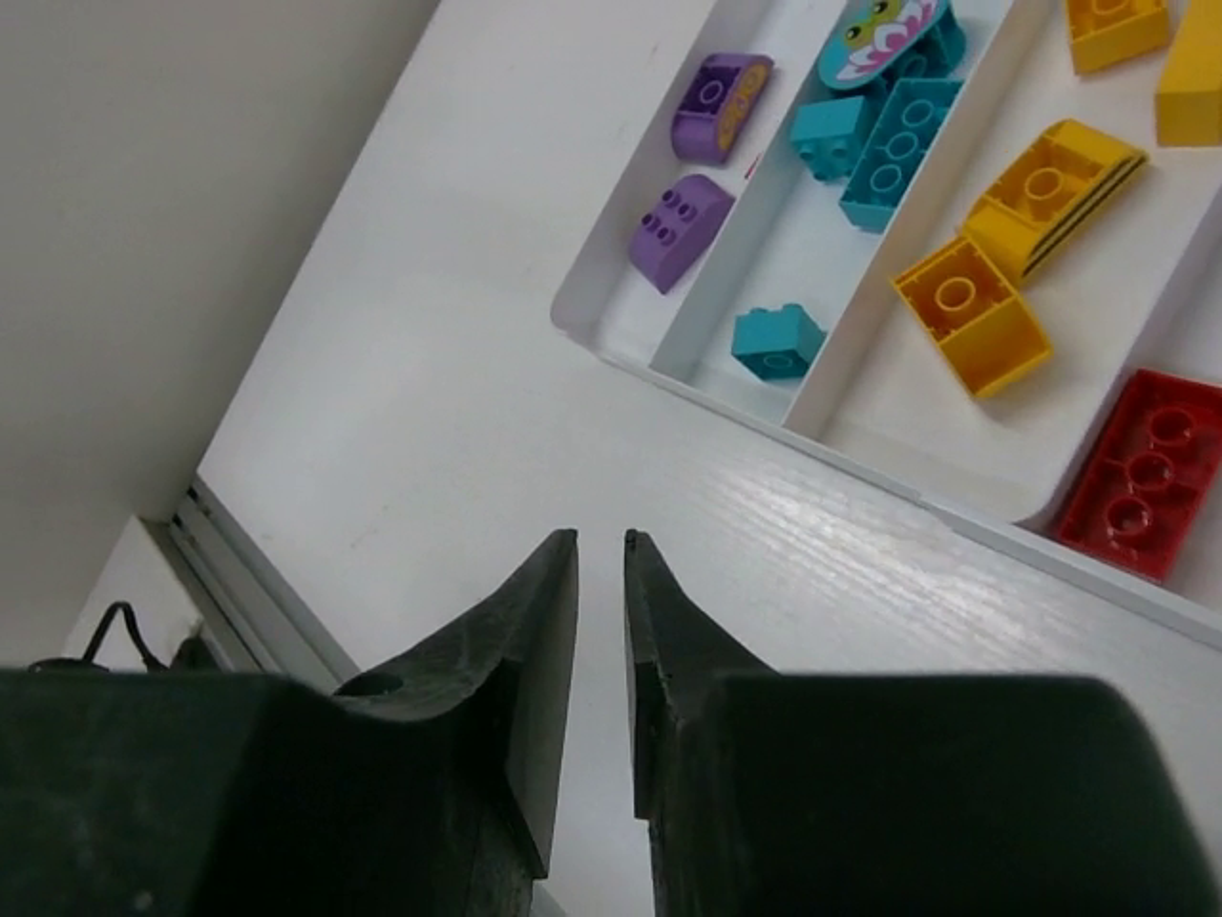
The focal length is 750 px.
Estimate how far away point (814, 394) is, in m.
0.313
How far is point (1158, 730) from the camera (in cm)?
23.6
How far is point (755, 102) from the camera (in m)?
0.404
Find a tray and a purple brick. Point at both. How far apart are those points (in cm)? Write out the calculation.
Tray: pixel (1165, 319), depth ~ 25.2 cm
Purple brick: pixel (676, 230), depth ~ 38.9 cm
Offset across the image ~ 17.2 cm
Depth offset = 38.9 - 25.2 = 13.7 cm
Total distance = sqrt(offset across the image**2 + depth offset**2) = sqrt(17.2**2 + 13.7**2) = 22.0 cm
